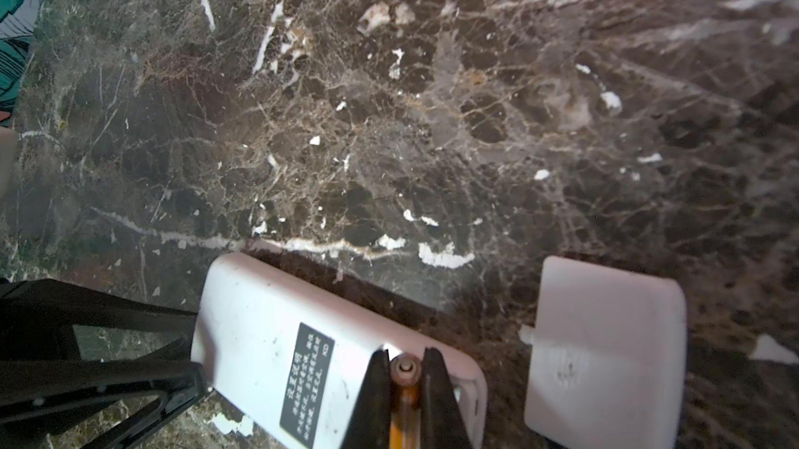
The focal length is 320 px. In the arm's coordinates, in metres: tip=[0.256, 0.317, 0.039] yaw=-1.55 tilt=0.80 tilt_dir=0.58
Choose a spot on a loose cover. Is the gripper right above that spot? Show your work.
Loose cover: at (607, 352)
Where the gripper would land: (432, 345)
Offset right in the image ≈ 0.053 m
Offset up in the image ≈ 0.006 m, after correcting for the viewing angle (in raw pixels, the point is below the landing spot)
Image right, in the arm's axes = (cos(yaw), sin(yaw)) = (cos(-1.55), sin(-1.55)) = (0.021, -1.000)
Image up, in the arm's axes = (-sin(yaw), cos(yaw)) = (1.000, 0.021)
Move = offset right × image right + offset up × image up = 0.053 × (0.021, -1.000) + 0.006 × (1.000, 0.021) = (0.007, -0.053) m
Target = tip + move = (0.256, 0.317) + (0.007, -0.053) = (0.263, 0.264) m
Length of the move = √(0.007² + (-0.053)²) = 0.053 m
Lined up (within 0.02 m)? 0.053 ≥ 0.02, so no
